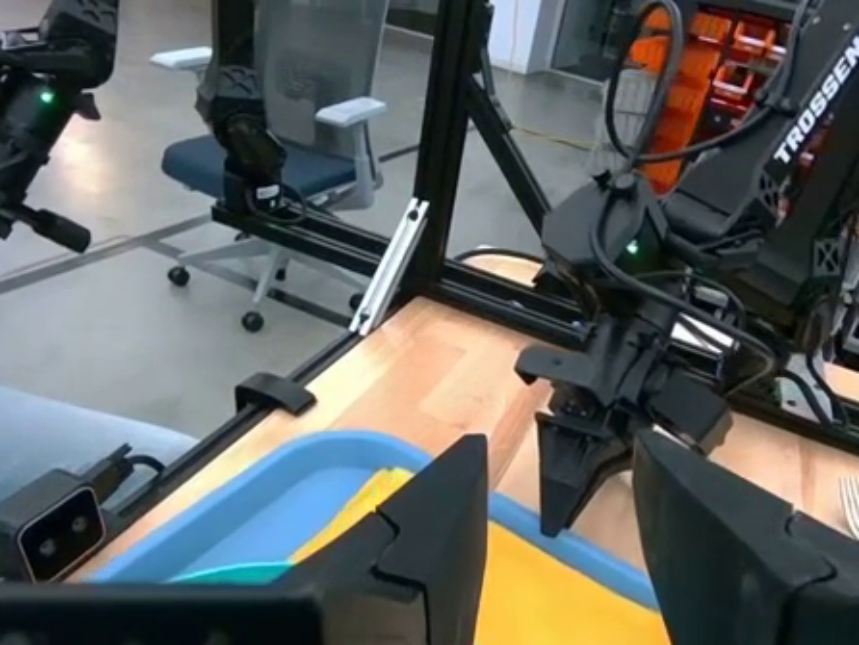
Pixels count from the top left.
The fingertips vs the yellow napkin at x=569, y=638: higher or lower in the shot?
higher
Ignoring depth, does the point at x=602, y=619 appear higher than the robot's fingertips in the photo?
no
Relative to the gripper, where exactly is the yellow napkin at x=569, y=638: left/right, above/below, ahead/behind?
right by 3.1 centimeters / down by 23.1 centimeters / forward by 18.6 centimeters
